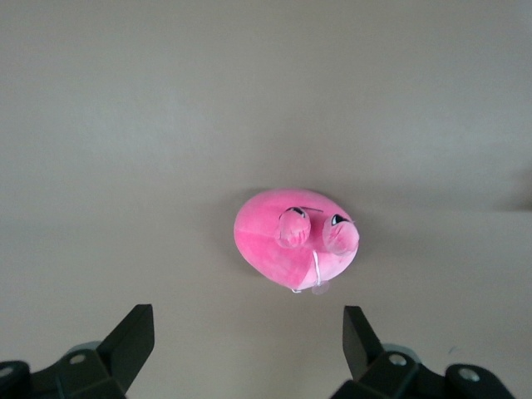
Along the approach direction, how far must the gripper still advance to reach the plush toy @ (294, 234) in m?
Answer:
0.212 m
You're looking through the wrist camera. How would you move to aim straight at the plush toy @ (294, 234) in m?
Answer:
right 0.040 m and up 0.007 m
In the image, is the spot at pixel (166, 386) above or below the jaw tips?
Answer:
below
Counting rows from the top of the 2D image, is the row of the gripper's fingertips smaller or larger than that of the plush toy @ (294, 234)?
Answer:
larger
